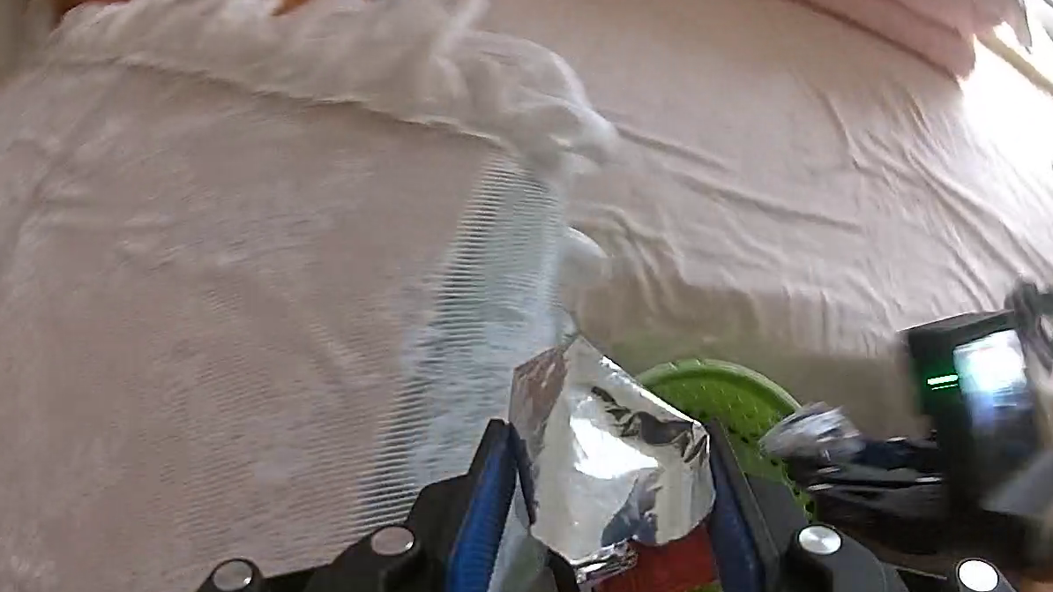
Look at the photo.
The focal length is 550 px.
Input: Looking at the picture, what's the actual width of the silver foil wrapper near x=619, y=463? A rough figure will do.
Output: 34 mm
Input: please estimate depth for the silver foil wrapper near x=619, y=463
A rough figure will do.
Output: 107 mm
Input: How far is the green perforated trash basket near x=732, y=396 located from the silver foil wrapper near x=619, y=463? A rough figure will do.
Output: 486 mm
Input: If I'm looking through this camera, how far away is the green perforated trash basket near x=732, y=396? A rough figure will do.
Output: 570 mm
